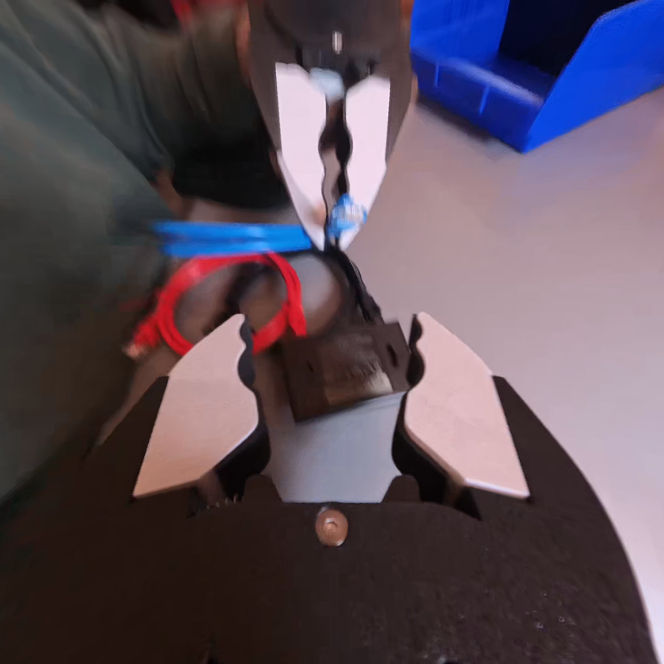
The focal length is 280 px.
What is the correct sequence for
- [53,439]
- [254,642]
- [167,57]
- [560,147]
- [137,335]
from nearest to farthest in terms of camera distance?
[254,642] < [53,439] < [137,335] < [167,57] < [560,147]

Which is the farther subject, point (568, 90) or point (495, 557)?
point (568, 90)

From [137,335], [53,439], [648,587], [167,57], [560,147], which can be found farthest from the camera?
[560,147]

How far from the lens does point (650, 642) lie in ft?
0.131

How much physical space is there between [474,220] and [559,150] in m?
0.135

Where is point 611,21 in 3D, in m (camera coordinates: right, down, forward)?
(0.202, -0.224, 0.201)

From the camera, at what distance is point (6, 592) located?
163 millimetres

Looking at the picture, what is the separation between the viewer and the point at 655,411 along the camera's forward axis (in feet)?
0.567

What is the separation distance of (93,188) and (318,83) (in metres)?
0.198

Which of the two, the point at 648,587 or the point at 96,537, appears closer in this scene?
the point at 96,537

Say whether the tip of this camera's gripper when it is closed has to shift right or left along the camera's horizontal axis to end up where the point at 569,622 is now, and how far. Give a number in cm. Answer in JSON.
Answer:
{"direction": "right", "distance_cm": 3.4}

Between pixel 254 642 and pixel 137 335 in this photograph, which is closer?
pixel 254 642

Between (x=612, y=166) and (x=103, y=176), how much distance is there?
468mm

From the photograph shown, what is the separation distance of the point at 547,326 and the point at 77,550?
261 mm

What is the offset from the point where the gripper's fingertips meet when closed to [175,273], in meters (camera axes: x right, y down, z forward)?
(-0.157, -0.050, 0.135)

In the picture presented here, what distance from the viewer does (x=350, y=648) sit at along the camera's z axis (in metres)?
0.038

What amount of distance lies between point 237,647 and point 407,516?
31 mm

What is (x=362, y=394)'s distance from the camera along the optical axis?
0.549 feet

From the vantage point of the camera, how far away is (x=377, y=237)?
0.267m

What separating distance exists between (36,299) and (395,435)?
0.780 ft

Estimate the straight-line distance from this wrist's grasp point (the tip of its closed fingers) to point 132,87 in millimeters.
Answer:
330

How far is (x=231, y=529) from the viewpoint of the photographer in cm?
4.9

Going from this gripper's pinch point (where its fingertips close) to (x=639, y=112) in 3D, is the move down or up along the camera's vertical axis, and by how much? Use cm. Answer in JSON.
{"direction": "up", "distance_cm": 22.7}

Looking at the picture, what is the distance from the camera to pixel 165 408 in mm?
76

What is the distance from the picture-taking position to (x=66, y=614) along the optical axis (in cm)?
4.3

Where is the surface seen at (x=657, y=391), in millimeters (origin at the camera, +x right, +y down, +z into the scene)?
(207, 38, 177)

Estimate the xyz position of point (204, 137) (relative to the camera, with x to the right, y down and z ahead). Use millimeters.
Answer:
(-145, -221, 317)
